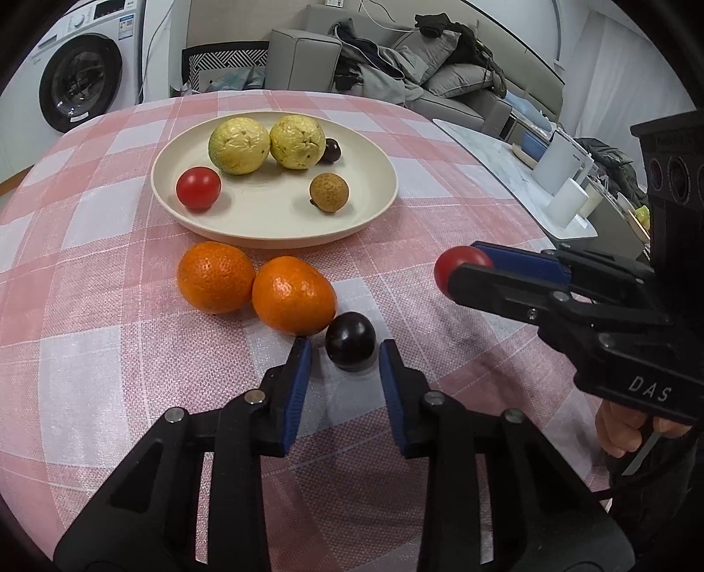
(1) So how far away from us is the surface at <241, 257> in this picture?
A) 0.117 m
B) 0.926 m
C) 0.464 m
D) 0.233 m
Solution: A)
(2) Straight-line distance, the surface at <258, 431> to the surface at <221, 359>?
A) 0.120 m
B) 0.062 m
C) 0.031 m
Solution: B)
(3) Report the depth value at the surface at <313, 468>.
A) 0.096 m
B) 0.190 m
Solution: A)
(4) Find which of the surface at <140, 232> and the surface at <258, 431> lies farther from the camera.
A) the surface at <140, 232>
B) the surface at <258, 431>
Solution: A)
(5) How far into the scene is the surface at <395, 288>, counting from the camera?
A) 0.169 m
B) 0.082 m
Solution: A)
